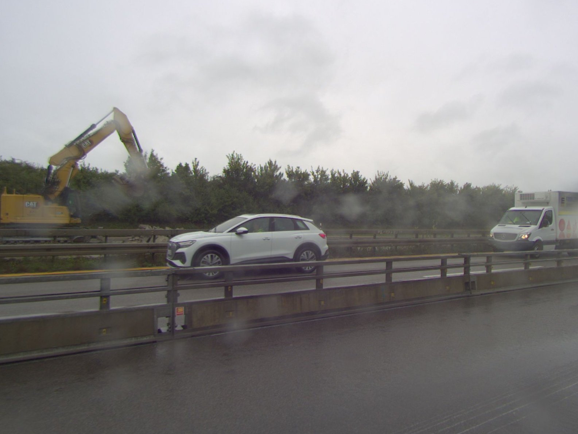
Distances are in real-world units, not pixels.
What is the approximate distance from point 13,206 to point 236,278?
57.4 feet

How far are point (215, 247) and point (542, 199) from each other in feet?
54.1

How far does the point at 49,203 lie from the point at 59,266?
1250 centimetres

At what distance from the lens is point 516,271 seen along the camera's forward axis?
330 inches

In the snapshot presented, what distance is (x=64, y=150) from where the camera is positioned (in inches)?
873

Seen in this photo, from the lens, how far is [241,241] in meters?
9.29

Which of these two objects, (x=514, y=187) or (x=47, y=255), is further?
(x=514, y=187)

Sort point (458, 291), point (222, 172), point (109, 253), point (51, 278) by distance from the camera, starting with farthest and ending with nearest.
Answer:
1. point (222, 172)
2. point (109, 253)
3. point (51, 278)
4. point (458, 291)

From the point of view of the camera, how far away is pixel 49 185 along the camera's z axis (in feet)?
71.8

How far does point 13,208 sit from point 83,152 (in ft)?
15.9

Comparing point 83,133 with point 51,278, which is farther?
point 83,133

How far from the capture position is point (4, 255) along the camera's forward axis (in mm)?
10953

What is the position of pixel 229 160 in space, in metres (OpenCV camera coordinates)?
(-6.71, -6.17, 41.19)

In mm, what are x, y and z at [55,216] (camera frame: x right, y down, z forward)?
(-13158, -48, 20920)

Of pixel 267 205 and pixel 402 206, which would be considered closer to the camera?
pixel 267 205

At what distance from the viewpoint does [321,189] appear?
149ft

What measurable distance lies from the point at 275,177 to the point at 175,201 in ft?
39.4

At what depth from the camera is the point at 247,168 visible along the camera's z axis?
133 ft

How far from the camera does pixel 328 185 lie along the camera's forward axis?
4686cm

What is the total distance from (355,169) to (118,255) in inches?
1580

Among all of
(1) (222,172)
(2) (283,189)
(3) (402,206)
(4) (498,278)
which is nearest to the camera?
(4) (498,278)

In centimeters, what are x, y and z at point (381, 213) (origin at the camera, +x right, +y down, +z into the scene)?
(1285, -50, 4912)

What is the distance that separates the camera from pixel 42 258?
34.7ft
